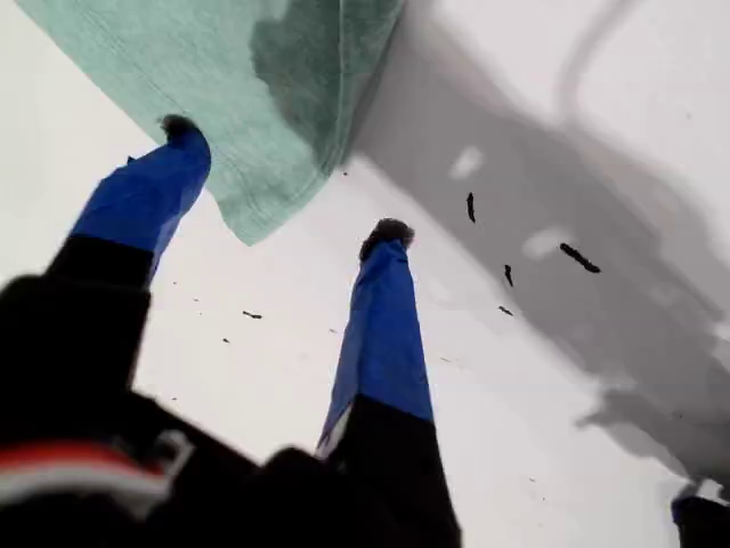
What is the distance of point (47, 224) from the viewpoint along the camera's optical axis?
284 millimetres

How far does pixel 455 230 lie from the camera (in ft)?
0.632

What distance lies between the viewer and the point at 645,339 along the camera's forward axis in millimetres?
188

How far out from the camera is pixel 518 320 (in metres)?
0.204

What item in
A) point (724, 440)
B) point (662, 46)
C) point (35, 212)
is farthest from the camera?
point (35, 212)

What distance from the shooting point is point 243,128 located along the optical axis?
186 mm

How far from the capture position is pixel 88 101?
0.226 meters

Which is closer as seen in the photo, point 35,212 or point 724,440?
point 724,440

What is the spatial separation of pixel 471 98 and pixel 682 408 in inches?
5.17

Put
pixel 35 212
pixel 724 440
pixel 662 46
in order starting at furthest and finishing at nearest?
1. pixel 35 212
2. pixel 724 440
3. pixel 662 46

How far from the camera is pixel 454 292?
0.208 m

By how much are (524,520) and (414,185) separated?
0.575 feet

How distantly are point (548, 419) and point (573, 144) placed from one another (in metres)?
0.116

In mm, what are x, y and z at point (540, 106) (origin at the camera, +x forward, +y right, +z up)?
(159, 51, 47)

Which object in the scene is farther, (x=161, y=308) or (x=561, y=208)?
(x=161, y=308)

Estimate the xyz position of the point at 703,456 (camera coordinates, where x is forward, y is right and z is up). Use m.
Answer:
(0.206, 0.125, -0.066)

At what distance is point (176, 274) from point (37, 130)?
86 millimetres

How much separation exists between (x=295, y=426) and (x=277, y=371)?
0.039 metres

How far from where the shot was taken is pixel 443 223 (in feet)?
0.633

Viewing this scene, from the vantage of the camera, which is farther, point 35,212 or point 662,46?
point 35,212

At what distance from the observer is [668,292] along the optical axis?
0.176m

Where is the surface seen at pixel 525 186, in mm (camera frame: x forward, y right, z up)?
(174, 51, 27)

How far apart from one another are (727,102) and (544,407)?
0.416 feet
